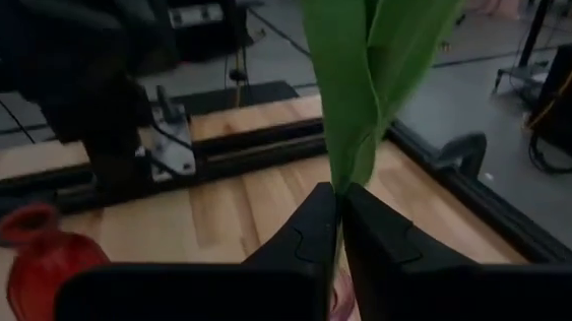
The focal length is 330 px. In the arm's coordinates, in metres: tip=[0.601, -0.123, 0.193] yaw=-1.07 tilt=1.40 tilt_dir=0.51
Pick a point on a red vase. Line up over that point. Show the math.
Red vase: pixel (58, 253)
Spot straight below the gripper: (340, 195)
Gap right in the picture ~ -0.184 m
Gap up in the picture ~ 0.068 m, after correcting for the viewing angle (in raw pixels, the point is below the landing spot)
Picture right, in the arm's axes = (cos(yaw), sin(yaw)) = (cos(-1.07), sin(-1.07)) = (0.480, -0.877)
Picture up, in the arm's axes = (-sin(yaw), cos(yaw)) = (0.877, 0.480)
Move = gap right * picture right + gap up * picture up = -0.184 * (0.480, -0.877) + 0.068 * (0.877, 0.480) = (-0.029, 0.194) m
New position = tip + move = (0.601, -0.123) + (-0.029, 0.194) = (0.572, 0.071) m
Distance to move = sqrt((-0.029)**2 + 0.194**2) = 0.196 m
Lined up already (within 0.02 m)? 0.196 >= 0.02, so no
